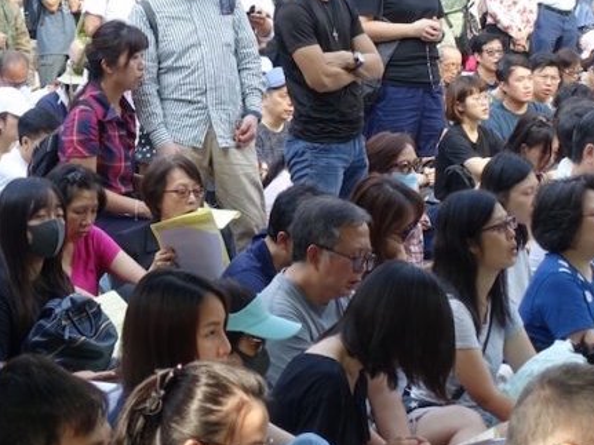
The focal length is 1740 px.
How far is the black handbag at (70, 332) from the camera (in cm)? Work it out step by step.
Edge pixels: (25, 339), (118, 339)
Real size ~ 29.4 cm
Size in pixels = 118 - 25 = 93 px
Distance from the camera = focal length * real size / size in pixels = 1740 * 29.4 / 93 = 550.1 cm
